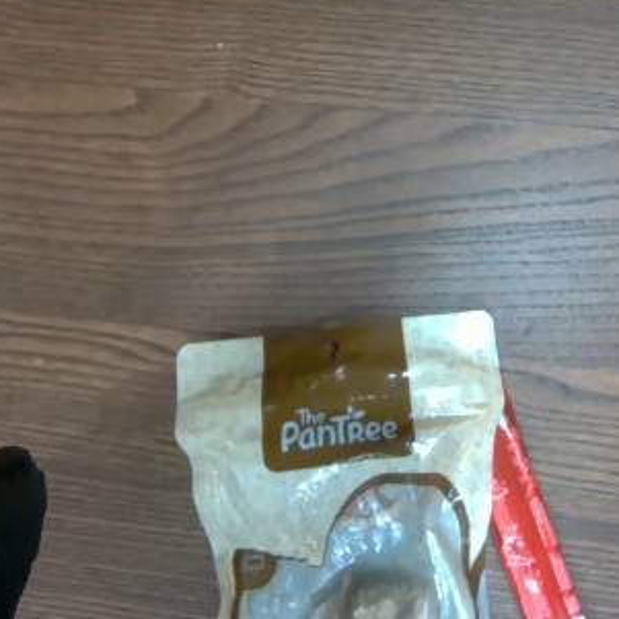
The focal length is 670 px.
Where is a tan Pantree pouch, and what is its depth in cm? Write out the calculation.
Pixel: (336, 424)
Opposite edges: (192, 465), (490, 465)
Size in the image = 490 - 192 = 298 px
True size ≈ 14.2 cm
Distance from the camera = focal length * true size / size in the image = 670 * 14.2 / 298 = 31.9 cm
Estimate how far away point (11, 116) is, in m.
0.352
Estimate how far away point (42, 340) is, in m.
0.340
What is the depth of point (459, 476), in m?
0.315
